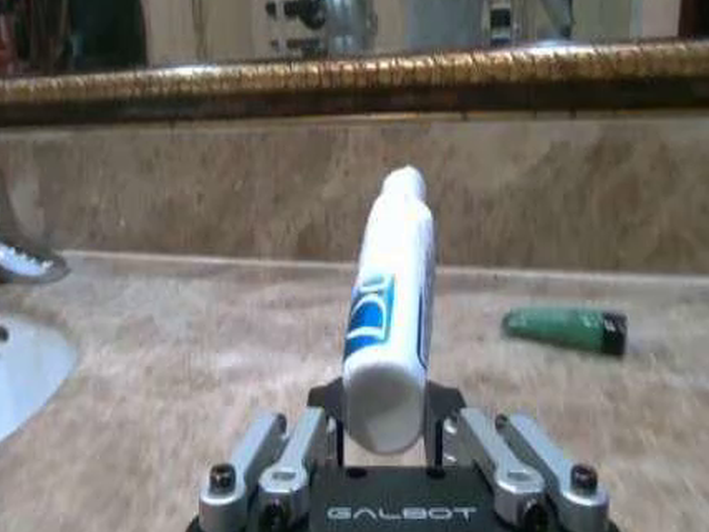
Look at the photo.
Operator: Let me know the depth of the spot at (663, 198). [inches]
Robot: 20.9
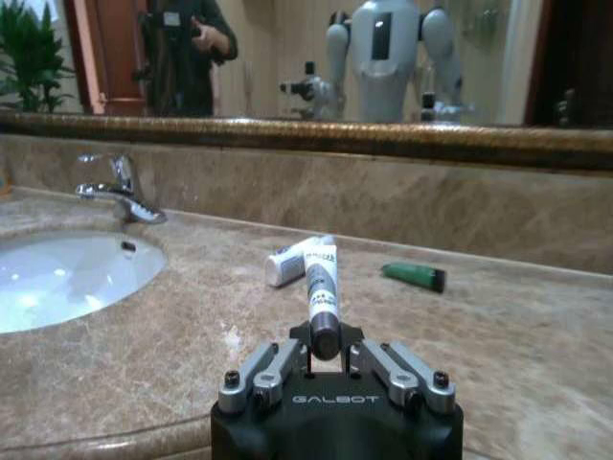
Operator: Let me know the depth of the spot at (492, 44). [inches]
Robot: 84.5
